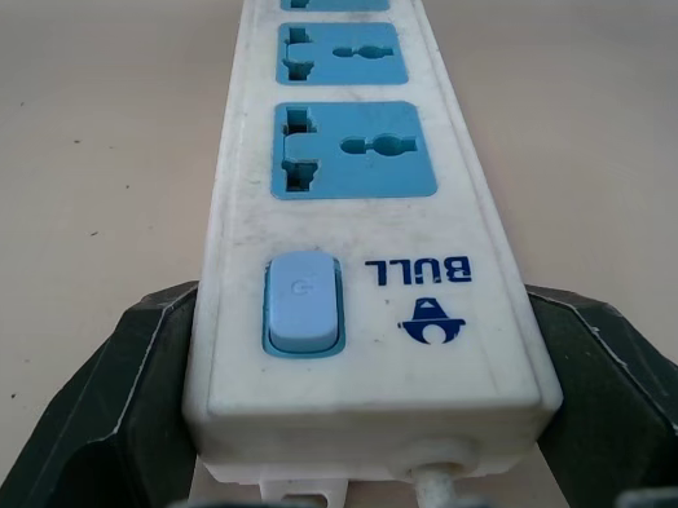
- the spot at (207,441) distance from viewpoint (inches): 3
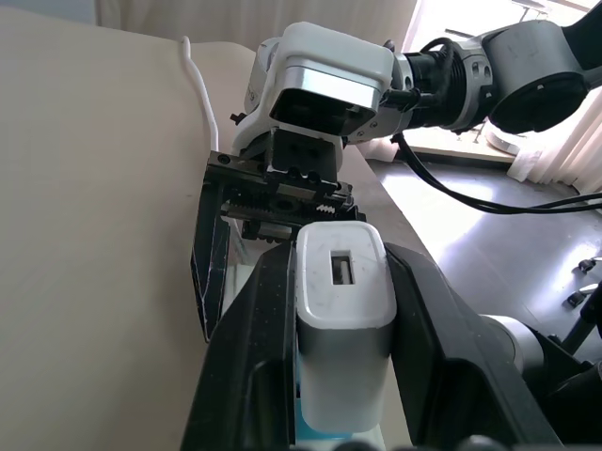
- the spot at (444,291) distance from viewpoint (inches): 3
